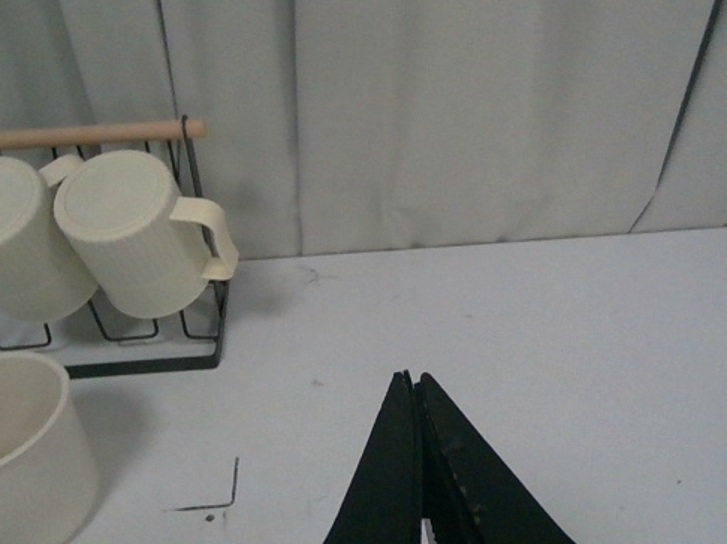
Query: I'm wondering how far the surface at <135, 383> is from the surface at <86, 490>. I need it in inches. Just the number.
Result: 4.4
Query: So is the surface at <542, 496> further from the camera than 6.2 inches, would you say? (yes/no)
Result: Yes.
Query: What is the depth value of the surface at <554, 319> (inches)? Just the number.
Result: 20.4
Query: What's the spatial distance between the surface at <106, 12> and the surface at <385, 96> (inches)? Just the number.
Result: 8.6
